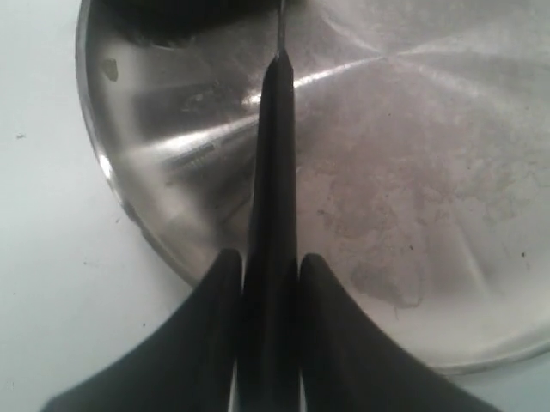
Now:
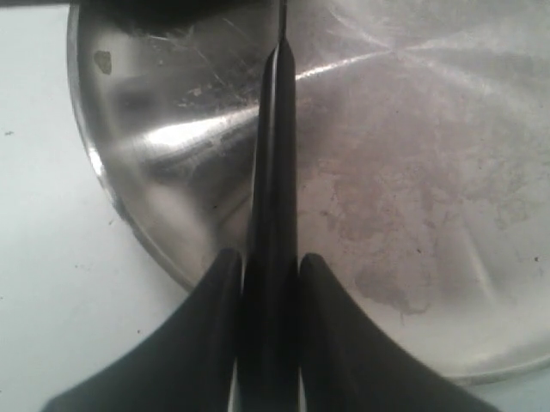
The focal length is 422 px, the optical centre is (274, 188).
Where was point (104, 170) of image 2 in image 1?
[113, 172]
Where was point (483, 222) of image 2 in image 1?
[472, 219]
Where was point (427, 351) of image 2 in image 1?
[420, 341]
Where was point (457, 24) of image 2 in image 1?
[446, 31]
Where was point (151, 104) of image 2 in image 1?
[156, 109]
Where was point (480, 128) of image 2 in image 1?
[469, 129]
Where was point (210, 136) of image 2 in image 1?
[212, 139]
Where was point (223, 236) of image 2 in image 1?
[225, 234]
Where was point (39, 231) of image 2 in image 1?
[51, 231]
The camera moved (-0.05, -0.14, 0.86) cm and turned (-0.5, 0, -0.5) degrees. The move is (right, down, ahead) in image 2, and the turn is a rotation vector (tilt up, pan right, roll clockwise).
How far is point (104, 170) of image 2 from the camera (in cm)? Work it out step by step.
Same point in image 1: (113, 172)
Lens distortion: small
Corrected for the turn = (113, 172) rotated by (0.5, 0, 0.5) degrees = (113, 167)
Shift in x = 113 - 104 = 9 px, too small to triangulate
Depth by eye ≈ 16.2 cm
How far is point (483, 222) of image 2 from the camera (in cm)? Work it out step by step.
Same point in image 1: (472, 219)
Lens distortion: small
Corrected for the turn = (472, 219) rotated by (0.5, 0, 0.5) degrees = (472, 217)
Shift in x = 472 - 483 = -11 px
Pixels from centre = 472 - 274 = 198 px
Depth = (focal length · move right - pixels from centre · move ahead) / shift = (422 · (-0.05) - 198 · 0.86) / (-11) = (-21.1 - 170.28) / (-11) = -191.38 / (-11) = 17.4 cm
